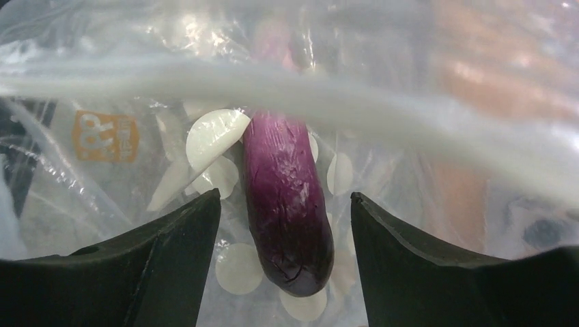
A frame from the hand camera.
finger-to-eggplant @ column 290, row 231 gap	0.019 meters
